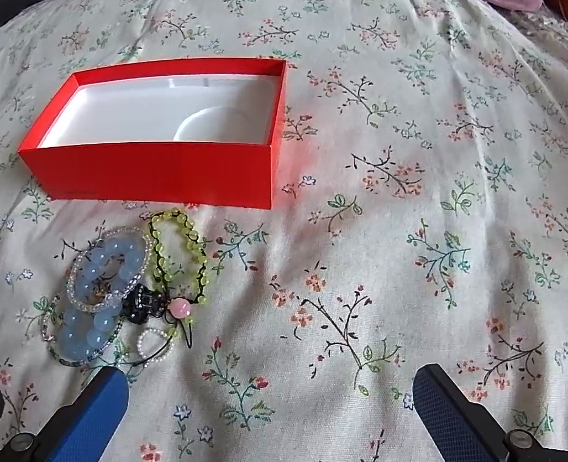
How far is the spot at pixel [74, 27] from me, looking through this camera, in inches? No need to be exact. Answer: 14 inches
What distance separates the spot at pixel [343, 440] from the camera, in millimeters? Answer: 143 millimeters
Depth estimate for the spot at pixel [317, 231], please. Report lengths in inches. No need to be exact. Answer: 8 inches
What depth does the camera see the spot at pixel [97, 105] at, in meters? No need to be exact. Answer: 0.23 meters
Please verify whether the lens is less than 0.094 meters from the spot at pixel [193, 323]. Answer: no
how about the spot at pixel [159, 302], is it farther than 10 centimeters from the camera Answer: yes
